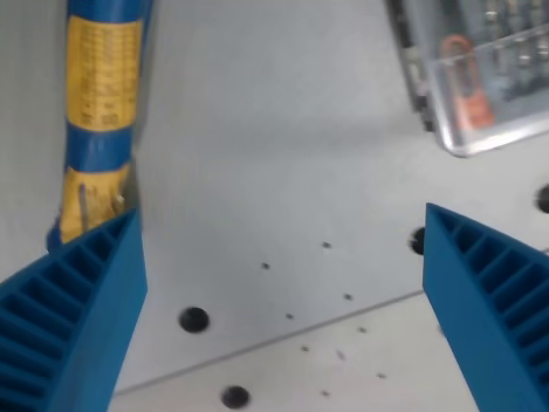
The estimated depth of point x=71, y=52 from the camera is thirty-two centimetres.
Measured point to point, point x=444, y=112 and point x=69, y=235 are nineteen centimetres apart.
Measured from the camera, point x=308, y=248 is forty centimetres away.
In the real scene, point x=12, y=47 and point x=308, y=248 are separated by eighteen centimetres, point to point.
The photo places point x=136, y=142 at a depth of thirty-seven centimetres.
Of point x=163, y=258 and point x=444, y=112, the shallower in depth is point x=444, y=112.
From the lens, point x=69, y=235 is about thirty-six centimetres away.
As far as I can tell, point x=12, y=47 is thirty-five centimetres from the camera.
